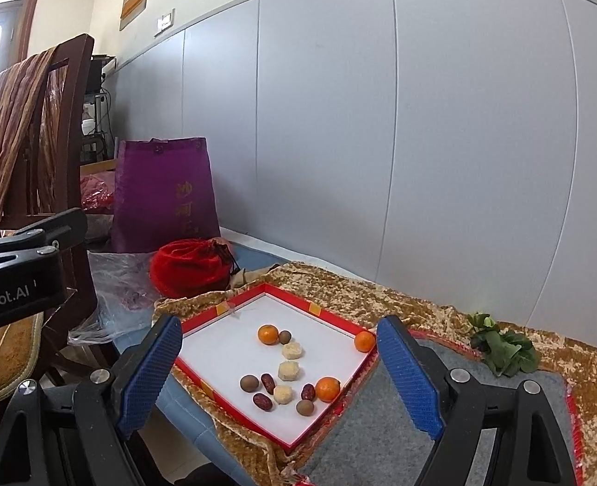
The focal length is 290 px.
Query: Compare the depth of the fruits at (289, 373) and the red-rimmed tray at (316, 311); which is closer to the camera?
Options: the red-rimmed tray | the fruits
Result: the fruits
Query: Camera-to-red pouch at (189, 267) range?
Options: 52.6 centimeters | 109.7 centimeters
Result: 52.6 centimeters
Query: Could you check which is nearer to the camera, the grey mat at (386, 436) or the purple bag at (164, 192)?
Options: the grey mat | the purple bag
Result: the grey mat
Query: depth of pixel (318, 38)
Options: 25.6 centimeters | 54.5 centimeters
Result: 54.5 centimeters
